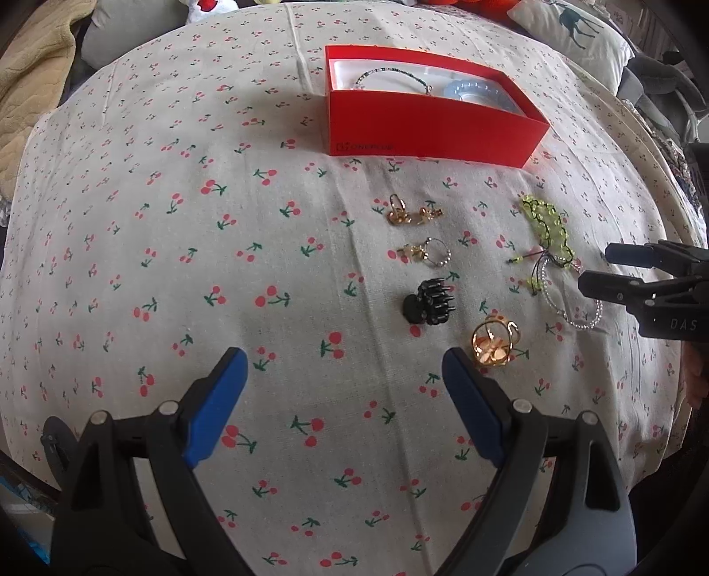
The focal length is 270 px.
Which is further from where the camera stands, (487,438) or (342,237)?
(342,237)

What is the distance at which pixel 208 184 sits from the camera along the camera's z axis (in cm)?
16.1

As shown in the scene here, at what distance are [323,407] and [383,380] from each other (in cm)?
3.1

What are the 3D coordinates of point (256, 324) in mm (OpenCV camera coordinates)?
(-44, 23, 133)

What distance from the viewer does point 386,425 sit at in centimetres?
11.3

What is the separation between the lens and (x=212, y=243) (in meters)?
0.147

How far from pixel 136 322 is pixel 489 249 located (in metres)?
0.224

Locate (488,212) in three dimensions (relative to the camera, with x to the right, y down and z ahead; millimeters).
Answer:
(103, -48, 170)

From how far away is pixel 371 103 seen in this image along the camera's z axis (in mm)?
144

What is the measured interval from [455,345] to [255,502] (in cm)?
13.1

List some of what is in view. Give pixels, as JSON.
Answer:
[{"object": "gold ring", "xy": [493, 344]}]

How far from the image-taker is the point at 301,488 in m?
0.098

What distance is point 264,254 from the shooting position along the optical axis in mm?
147

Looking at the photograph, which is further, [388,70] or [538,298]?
[388,70]

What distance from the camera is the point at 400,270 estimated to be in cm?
15.0

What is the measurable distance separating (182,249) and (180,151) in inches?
3.84

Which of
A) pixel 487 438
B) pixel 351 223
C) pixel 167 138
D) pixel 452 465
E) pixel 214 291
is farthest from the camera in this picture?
pixel 167 138

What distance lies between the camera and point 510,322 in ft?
0.453
